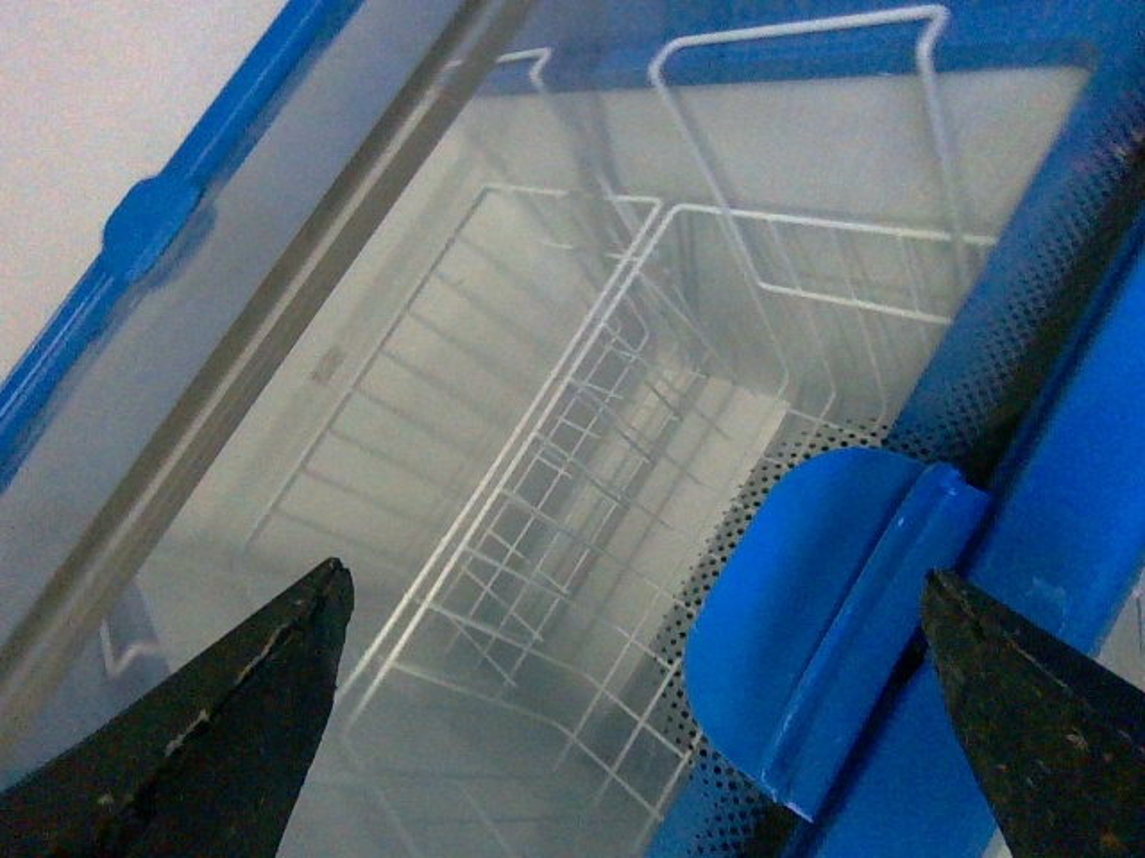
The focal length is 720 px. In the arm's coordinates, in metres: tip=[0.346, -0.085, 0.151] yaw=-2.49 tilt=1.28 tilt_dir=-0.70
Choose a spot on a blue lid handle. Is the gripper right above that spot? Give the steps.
Blue lid handle: pixel (841, 624)
Where the gripper would land: (785, 704)
Error right in the image ≈ 0.014 m
Error up in the image ≈ 0.013 m
Image right, in the arm's axes = (cos(yaw), sin(yaw)) = (cos(-2.49), sin(-2.49)) = (-0.795, -0.606)
Image up, in the arm's axes = (-sin(yaw), cos(yaw)) = (0.606, -0.795)
Move = error right × image right + error up × image up = 0.014 × (-0.795, -0.606) + 0.013 × (0.606, -0.795) = (-0.003, -0.019) m
New position = tip + move = (0.346, -0.085) + (-0.003, -0.019) = (0.343, -0.104) m
Distance to move = √((-0.003)² + (-0.019)²) = 0.019 m
Lined up (within 0.02 m)? 0.019 < 0.02, so yes
